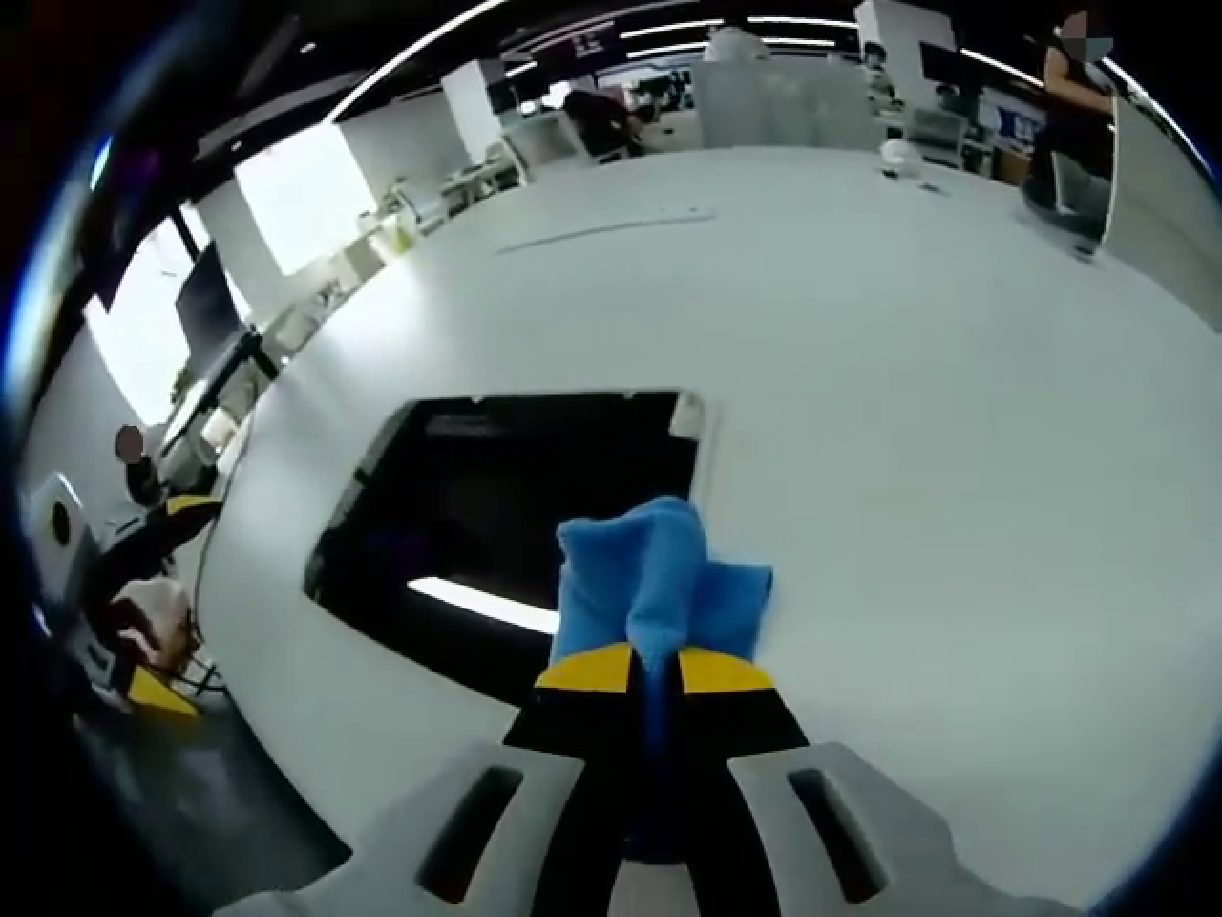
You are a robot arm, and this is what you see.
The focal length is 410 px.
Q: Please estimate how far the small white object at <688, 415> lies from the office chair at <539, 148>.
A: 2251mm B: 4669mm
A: A: 2251mm
